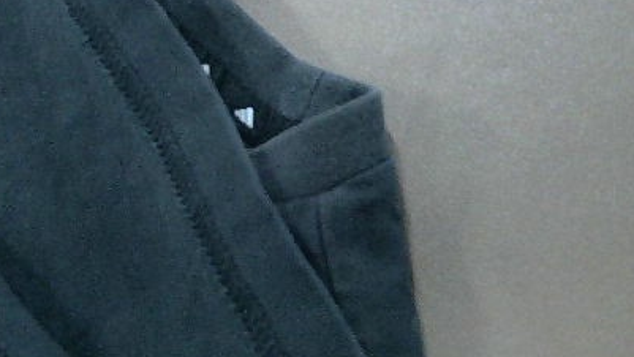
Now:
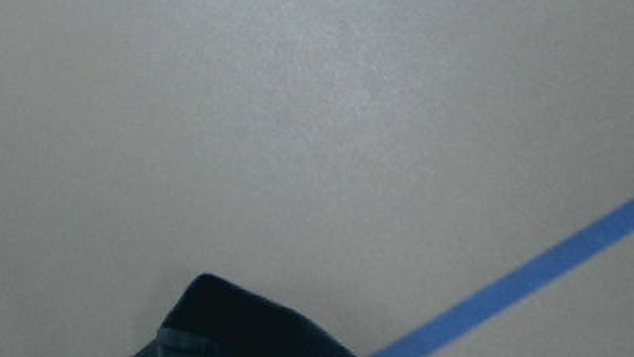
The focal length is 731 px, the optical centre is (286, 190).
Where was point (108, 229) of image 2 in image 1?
out of view
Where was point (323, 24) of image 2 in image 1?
out of view
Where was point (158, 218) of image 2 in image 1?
out of view
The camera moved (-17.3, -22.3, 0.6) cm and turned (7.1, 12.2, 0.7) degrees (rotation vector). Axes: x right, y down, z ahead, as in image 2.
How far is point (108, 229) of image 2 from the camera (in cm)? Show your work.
Match in image 1: out of view, so can't triangulate
Estimated depth ≈ 27.1 cm
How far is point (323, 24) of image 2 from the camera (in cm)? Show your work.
Match in image 1: out of view, so can't triangulate
Estimated depth ≈ 29.1 cm
